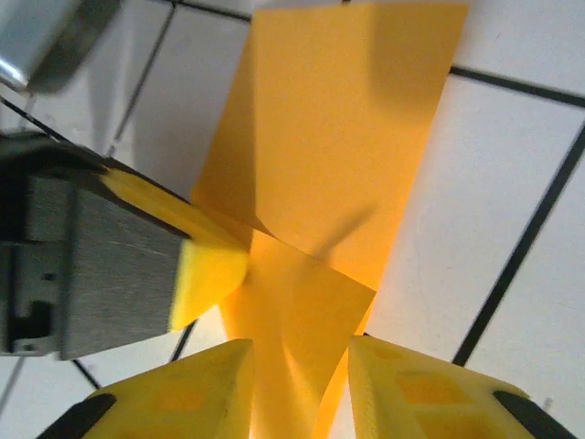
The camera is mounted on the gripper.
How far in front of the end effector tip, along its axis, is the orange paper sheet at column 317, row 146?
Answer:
Approx. 3.1 in.
